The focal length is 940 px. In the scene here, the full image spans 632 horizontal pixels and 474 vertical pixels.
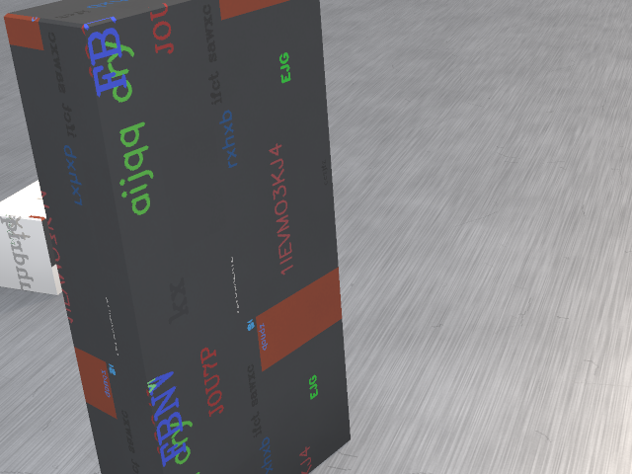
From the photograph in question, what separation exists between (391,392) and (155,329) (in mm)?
145

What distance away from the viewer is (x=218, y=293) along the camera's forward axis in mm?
279

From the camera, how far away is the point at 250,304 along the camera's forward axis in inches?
11.46

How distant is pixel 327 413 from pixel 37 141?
14.5 cm

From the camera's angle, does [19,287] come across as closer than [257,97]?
No

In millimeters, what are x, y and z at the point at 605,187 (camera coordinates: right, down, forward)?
(172, -30, 554)

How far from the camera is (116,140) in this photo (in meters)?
0.237

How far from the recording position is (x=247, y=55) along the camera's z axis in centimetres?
26.6

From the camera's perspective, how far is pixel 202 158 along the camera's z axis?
26.2 centimetres

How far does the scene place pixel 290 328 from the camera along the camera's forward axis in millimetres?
309

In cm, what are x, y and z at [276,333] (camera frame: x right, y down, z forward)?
(-1.3, 3.1, 30.5)

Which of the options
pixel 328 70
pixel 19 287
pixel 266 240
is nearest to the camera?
pixel 266 240

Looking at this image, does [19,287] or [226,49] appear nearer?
[226,49]

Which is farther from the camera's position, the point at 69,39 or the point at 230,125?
the point at 230,125

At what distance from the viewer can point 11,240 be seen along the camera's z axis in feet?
1.556

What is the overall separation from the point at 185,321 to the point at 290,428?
0.236 feet

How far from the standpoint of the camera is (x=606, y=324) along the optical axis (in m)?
0.415

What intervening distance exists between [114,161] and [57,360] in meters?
0.208

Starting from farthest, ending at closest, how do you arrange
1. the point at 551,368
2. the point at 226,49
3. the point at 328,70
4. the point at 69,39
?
the point at 328,70
the point at 551,368
the point at 226,49
the point at 69,39

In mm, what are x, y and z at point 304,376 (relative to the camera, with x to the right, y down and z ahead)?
(-4, 48, 321)

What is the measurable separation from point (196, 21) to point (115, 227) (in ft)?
0.193

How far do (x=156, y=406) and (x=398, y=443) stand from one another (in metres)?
0.114

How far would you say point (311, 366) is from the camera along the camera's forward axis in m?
0.323
